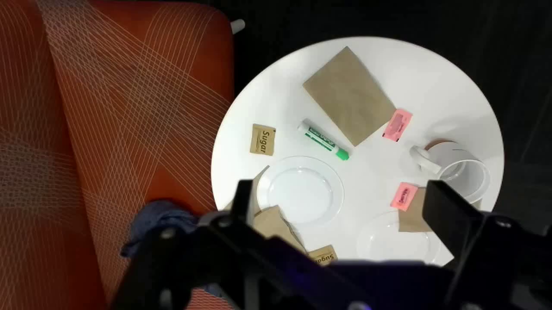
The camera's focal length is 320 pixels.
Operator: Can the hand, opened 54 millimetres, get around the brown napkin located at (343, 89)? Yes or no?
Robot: No
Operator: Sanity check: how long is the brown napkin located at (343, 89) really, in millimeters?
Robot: 162 millimetres
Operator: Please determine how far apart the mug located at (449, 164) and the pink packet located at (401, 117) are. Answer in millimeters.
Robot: 128 millimetres
